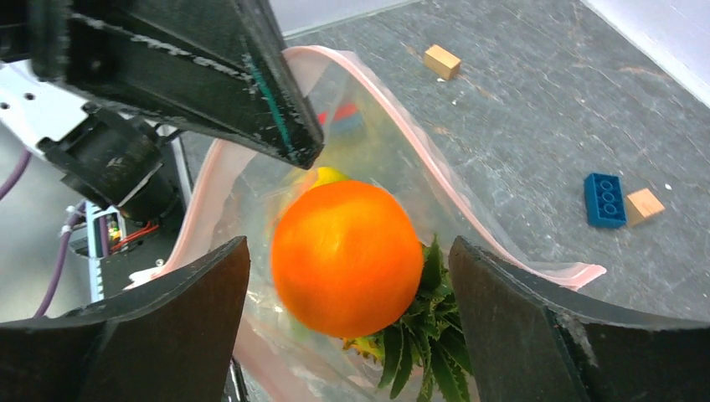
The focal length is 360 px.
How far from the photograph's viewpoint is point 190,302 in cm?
9.4

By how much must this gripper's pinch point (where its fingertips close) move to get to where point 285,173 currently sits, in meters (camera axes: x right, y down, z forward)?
(-0.085, -0.053, 0.309)

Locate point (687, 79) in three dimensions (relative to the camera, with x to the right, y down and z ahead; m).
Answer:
(0.495, -0.181, 0.532)

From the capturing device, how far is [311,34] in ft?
1.95

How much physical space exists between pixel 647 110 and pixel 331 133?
0.45 meters

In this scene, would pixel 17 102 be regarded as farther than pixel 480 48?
No

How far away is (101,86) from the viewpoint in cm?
11.2

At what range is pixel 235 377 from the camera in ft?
1.18

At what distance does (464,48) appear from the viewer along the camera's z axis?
57.2cm

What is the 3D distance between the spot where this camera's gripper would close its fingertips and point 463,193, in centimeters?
33.0

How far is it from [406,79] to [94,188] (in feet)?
1.38

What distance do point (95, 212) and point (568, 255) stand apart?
22.37 inches

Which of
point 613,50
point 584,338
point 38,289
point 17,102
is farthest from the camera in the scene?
point 613,50

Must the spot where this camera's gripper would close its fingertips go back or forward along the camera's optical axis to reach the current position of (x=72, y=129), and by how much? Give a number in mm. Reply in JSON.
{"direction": "forward", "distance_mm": 160}

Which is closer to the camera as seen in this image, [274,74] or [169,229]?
[274,74]

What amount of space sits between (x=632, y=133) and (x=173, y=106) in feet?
1.90

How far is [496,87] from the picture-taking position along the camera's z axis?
0.53 metres

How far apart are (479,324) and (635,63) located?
642 millimetres

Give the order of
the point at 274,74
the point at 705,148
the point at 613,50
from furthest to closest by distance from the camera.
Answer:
the point at 613,50
the point at 705,148
the point at 274,74

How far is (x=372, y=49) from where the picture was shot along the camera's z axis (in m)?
0.57

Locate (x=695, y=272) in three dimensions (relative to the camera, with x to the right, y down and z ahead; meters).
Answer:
(0.380, 0.078, 0.399)

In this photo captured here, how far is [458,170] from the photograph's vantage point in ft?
1.52

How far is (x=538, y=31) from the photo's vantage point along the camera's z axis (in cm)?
58.9

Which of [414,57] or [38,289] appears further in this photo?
[414,57]

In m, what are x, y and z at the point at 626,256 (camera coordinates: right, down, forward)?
(0.312, 0.062, 0.409)

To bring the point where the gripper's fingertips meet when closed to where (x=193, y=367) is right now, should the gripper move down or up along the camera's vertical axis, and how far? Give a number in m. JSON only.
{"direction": "down", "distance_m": 0.027}

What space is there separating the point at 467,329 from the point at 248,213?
14.07 inches
